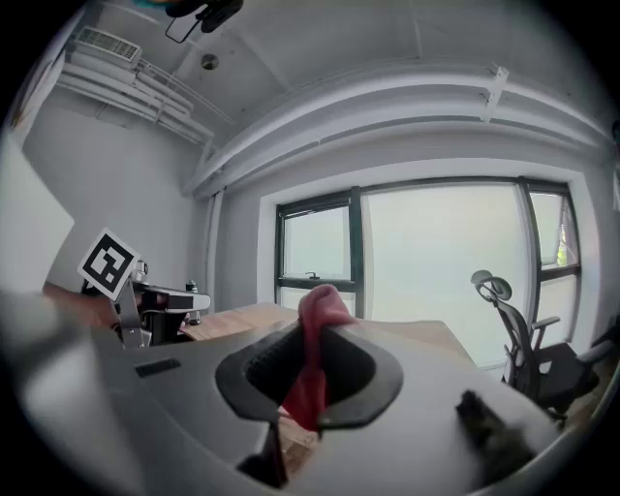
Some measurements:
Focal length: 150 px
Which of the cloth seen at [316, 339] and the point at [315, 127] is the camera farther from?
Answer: point at [315, 127]
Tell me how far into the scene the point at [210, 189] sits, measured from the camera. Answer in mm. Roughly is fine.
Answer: 1494
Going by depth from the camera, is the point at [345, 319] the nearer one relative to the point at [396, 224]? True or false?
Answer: true
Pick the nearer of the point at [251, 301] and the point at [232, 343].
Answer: point at [232, 343]
